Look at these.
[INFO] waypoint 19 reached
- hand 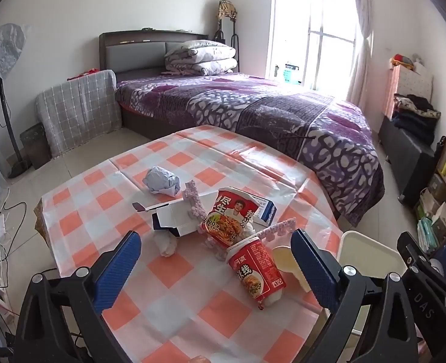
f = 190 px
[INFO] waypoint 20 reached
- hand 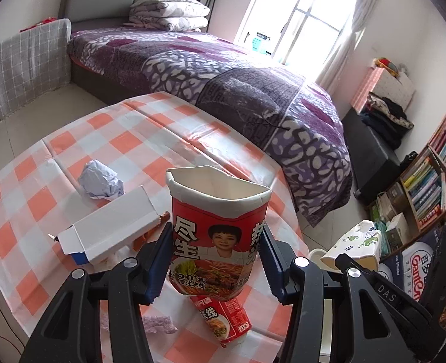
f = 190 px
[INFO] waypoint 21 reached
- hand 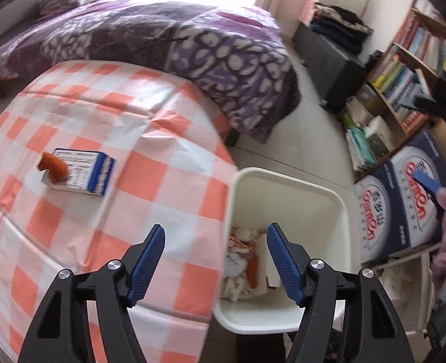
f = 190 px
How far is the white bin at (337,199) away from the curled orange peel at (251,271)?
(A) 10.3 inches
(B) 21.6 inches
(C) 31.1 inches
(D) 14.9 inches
(A)
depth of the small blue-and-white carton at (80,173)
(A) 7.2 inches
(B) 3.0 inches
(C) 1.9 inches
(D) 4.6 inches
(A)
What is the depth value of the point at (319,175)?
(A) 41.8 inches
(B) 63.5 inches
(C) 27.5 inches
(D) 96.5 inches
(C)
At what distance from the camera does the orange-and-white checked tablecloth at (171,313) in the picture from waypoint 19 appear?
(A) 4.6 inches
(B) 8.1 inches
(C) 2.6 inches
(B)
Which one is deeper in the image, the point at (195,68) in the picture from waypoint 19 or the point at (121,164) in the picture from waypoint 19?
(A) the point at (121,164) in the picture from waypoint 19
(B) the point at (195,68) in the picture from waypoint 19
(B)
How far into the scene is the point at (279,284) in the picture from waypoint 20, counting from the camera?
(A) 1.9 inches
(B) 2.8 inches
(B)
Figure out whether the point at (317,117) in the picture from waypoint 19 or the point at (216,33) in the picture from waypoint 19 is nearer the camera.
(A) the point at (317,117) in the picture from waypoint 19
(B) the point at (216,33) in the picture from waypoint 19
(A)
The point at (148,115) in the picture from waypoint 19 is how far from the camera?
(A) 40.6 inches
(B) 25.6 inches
(A)
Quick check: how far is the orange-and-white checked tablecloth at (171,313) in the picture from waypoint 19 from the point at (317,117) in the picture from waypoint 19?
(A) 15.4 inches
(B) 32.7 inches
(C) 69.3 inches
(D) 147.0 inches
(B)
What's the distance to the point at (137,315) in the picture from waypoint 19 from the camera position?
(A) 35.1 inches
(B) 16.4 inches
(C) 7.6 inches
(C)
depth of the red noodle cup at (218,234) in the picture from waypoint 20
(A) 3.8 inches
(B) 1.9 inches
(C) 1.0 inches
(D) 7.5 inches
(A)
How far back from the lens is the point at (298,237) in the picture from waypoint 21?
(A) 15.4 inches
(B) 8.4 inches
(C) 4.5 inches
(A)
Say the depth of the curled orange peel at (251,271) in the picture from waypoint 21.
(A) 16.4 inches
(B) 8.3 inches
(A)
